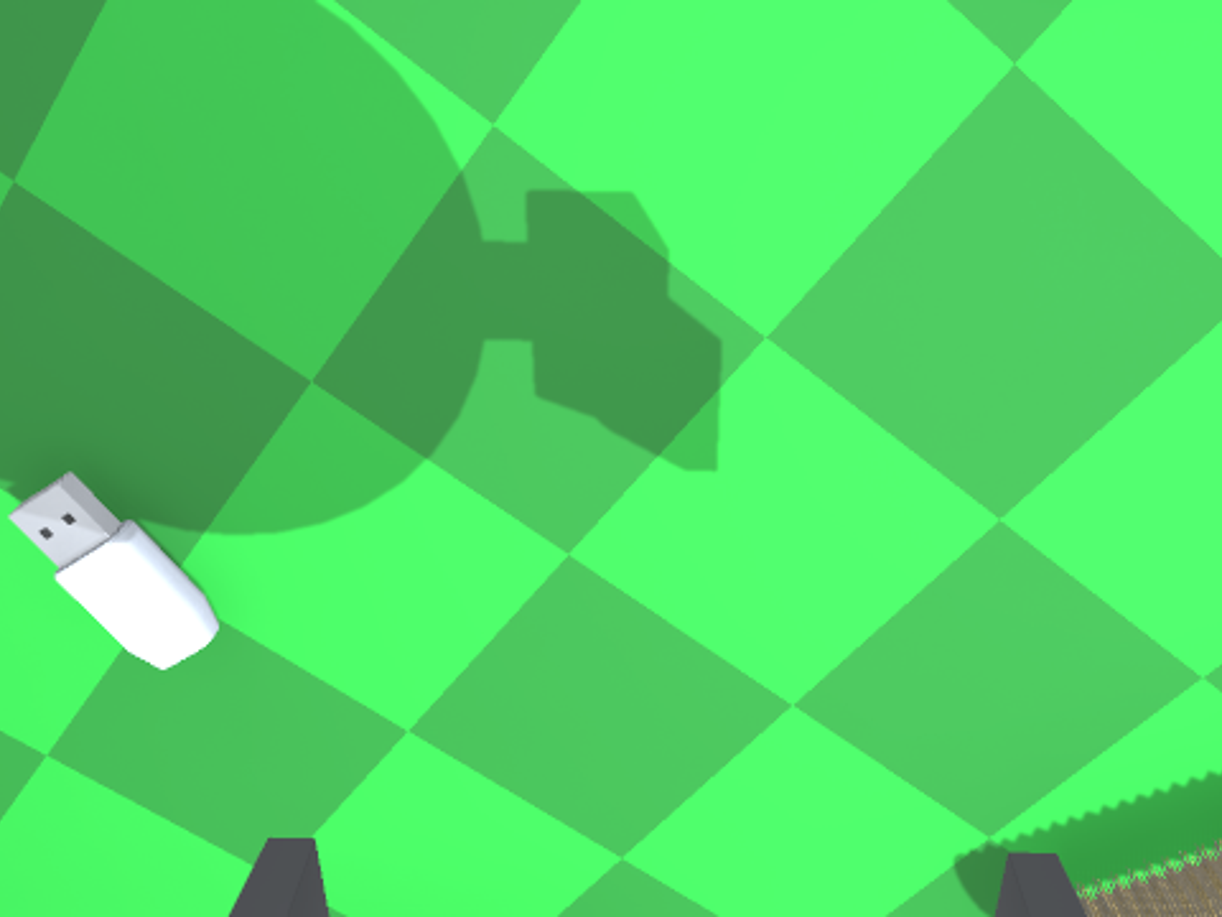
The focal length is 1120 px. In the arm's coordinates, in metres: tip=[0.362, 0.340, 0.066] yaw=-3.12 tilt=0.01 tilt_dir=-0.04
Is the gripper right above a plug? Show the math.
Plug: at (118, 574)
Going straight down, the gripper lands at: (669, 509)
Gap right in the picture ≈ -0.091 m
Gap up in the picture ≈ -0.009 m
Picture right, in the arm's axes = (cos(yaw), sin(yaw)) = (cos(-3.12), sin(-3.12)) = (-1.000, -0.022)
Picture up, in the arm's axes = (-sin(yaw), cos(yaw)) = (0.022, -1.000)
Move = gap right * picture right + gap up * picture up = -0.091 * (-1.000, -0.022) + (-0.009) * (0.022, -1.000) = (0.091, 0.011) m
Target = tip + move = (0.362, 0.340) + (0.091, 0.011) = (0.453, 0.351) m
Distance to move = sqrt(0.091^2 + 0.011^2) = 0.092 m
Lined up (within 0.02 m)? 0.092 >= 0.02, so no
